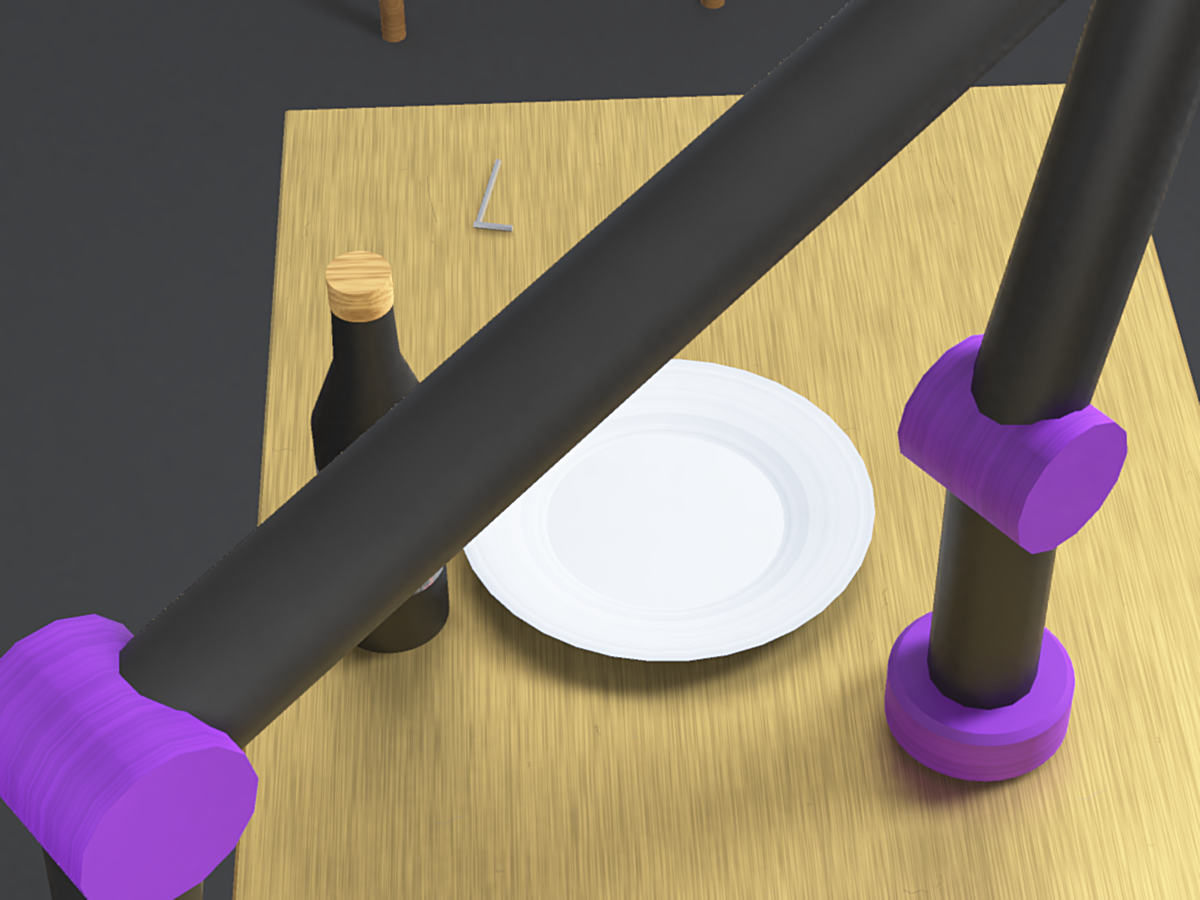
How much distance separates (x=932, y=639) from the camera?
51.65 inches

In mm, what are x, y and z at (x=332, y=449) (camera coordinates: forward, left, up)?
(1294, 127, 0)

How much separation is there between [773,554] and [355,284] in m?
0.305

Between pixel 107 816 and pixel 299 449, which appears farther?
pixel 299 449

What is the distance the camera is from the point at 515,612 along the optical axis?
1.383 metres

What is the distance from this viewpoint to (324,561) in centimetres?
91.3

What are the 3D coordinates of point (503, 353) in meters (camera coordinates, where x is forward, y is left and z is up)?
(0.935, 0.033, 0.033)

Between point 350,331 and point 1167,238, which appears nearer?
point 350,331

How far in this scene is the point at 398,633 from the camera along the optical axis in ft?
4.521

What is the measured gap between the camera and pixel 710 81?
3.126 m

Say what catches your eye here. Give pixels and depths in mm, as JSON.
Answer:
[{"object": "hex key", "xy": [485, 203], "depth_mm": 1634}]

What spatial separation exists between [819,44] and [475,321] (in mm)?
614

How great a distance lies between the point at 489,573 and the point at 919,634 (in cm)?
22.4

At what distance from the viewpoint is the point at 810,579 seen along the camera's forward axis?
4.603 ft

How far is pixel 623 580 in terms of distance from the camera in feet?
4.646

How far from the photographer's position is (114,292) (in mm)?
2880

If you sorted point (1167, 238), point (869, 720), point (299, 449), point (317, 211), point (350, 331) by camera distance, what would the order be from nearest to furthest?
point (350, 331)
point (869, 720)
point (299, 449)
point (317, 211)
point (1167, 238)

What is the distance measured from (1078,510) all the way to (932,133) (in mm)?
516
